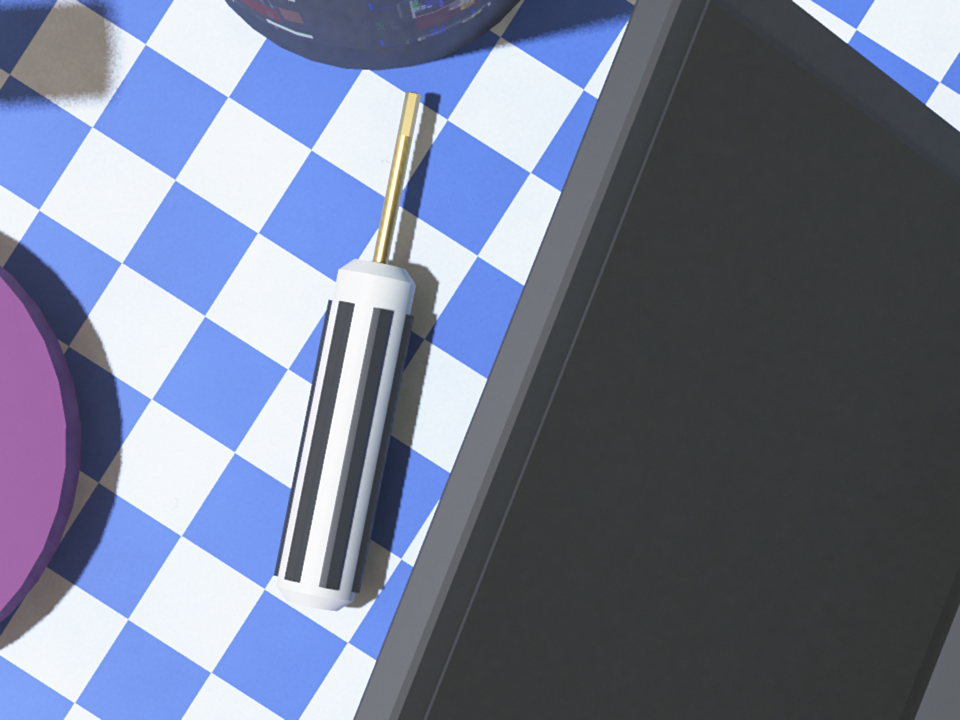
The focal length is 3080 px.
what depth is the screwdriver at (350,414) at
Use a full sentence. The camera is separated from the screwdriver at (350,414) by 68.4 centimetres.
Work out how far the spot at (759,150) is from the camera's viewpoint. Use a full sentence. The spot at (759,150) has a depth from the camera of 54.5 centimetres.
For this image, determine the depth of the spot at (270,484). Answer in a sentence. The distance from the camera to the spot at (270,484) comes out to 70.3 centimetres.
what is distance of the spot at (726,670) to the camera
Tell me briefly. The depth at the spot at (726,670) is 60.0 centimetres.
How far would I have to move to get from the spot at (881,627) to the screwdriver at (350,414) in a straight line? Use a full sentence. In the real scene, the spot at (881,627) and the screwdriver at (350,414) are separated by 12.6 centimetres, point to point.
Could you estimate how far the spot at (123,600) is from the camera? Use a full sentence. Relative to the camera, the spot at (123,600) sits at a depth of 70.2 centimetres.
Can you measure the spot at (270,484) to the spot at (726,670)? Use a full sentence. The distance from the spot at (270,484) to the spot at (726,670) is 14.4 centimetres.
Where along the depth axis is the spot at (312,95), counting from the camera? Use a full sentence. From where the picture was taken, the spot at (312,95) is about 70.5 centimetres away.
